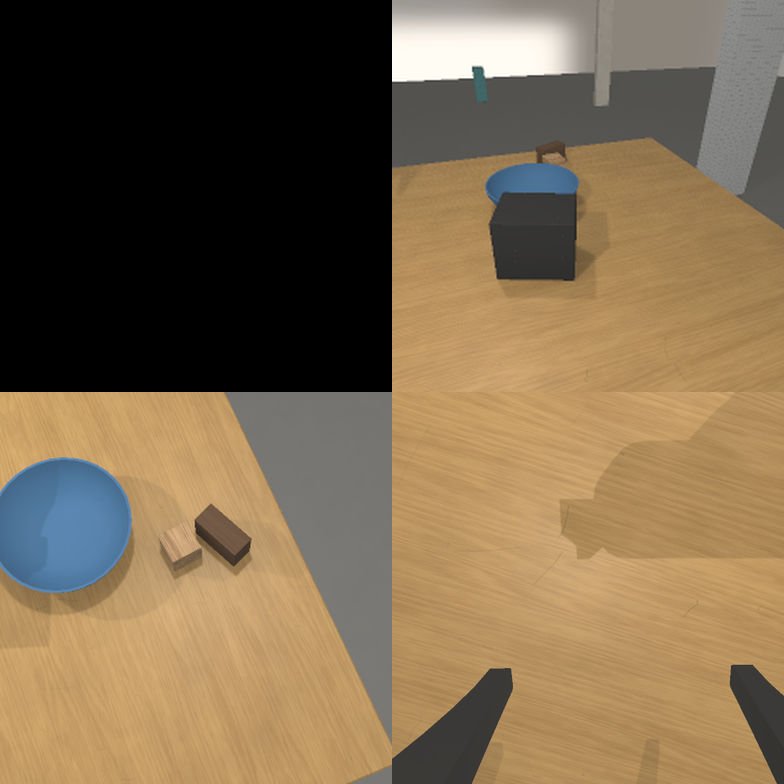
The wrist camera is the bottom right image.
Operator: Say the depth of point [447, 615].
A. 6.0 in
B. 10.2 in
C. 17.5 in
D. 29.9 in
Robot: B.
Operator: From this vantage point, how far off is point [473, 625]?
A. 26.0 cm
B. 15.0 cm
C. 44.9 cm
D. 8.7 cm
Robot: A.
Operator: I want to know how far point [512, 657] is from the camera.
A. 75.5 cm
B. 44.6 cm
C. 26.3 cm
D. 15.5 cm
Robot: C.
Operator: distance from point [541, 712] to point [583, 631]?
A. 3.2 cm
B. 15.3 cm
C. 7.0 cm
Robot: C.
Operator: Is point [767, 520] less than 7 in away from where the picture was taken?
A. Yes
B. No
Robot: B.
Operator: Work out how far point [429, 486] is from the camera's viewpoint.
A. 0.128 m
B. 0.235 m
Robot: B.
